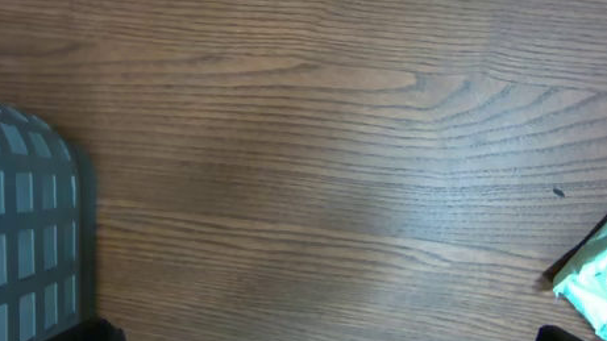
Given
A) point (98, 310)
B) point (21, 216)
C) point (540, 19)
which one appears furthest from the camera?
point (98, 310)

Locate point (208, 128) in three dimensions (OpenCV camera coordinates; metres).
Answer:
(-0.072, -0.032, 0.334)

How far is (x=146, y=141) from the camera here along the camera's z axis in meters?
0.340

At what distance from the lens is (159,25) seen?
0.341 meters

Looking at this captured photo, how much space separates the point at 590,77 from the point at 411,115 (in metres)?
0.131

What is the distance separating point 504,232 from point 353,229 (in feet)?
0.364

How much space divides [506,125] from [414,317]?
157 millimetres

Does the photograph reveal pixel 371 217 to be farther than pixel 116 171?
No

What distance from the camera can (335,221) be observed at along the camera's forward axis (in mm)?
320

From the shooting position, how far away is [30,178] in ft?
0.833

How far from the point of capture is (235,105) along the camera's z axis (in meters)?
0.332

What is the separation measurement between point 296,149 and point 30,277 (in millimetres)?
187

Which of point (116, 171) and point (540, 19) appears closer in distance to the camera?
point (540, 19)

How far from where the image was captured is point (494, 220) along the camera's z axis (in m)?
0.306

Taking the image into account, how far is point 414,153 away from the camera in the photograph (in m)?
0.314

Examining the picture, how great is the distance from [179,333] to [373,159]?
202 mm

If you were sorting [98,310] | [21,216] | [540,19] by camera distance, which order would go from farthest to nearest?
[98,310], [540,19], [21,216]

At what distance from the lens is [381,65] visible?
31.9 cm

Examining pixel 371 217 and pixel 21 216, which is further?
pixel 371 217

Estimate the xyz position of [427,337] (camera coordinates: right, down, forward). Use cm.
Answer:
(9.2, 12.5, 30.9)

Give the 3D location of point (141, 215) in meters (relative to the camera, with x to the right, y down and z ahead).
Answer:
(-0.126, 0.035, 0.339)

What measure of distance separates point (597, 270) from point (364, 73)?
21.1 cm

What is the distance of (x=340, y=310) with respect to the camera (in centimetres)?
31.7
